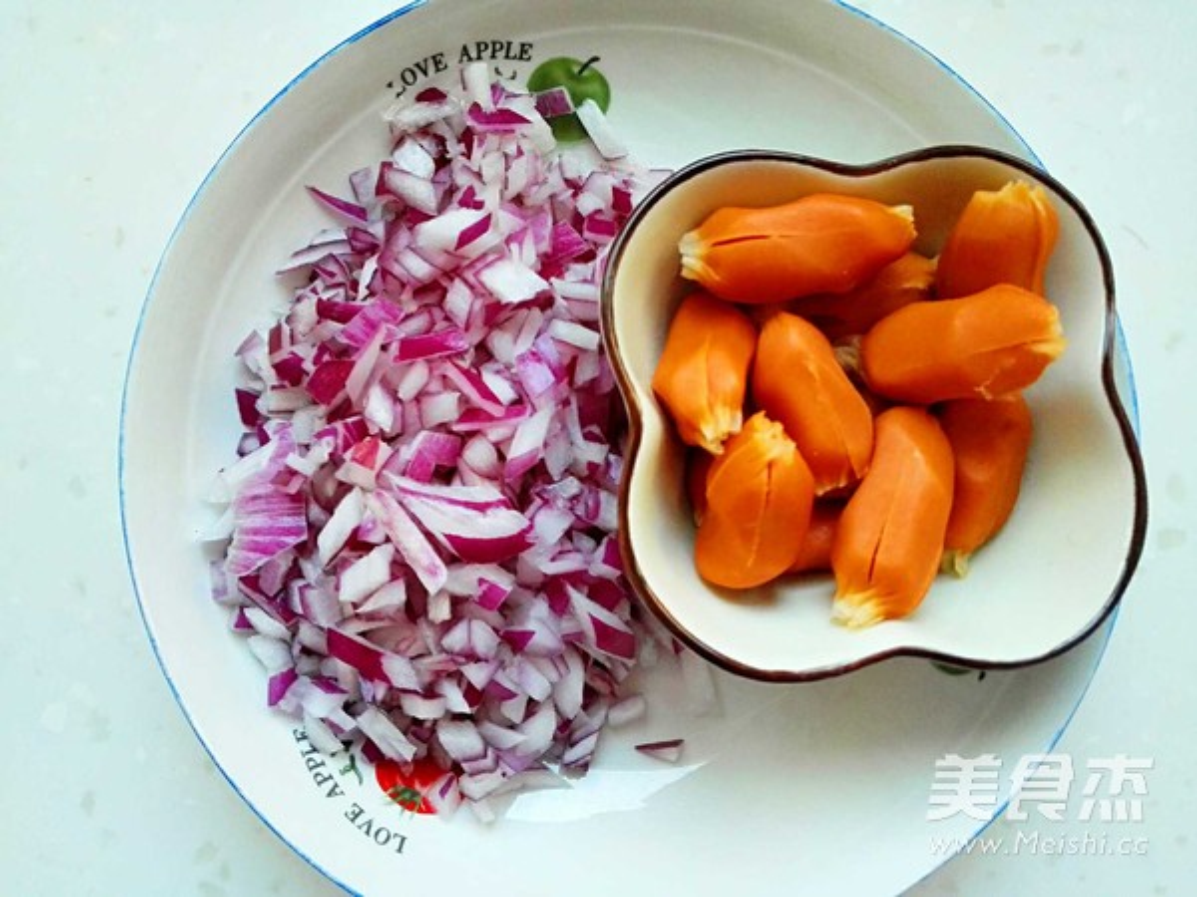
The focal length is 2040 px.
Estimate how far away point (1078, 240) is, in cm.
42.6
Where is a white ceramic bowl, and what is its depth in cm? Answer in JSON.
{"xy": [1058, 485], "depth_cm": 43.5}
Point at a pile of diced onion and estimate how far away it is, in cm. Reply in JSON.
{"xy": [441, 455], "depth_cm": 45.1}
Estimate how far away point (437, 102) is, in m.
0.46
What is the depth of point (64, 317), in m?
0.49
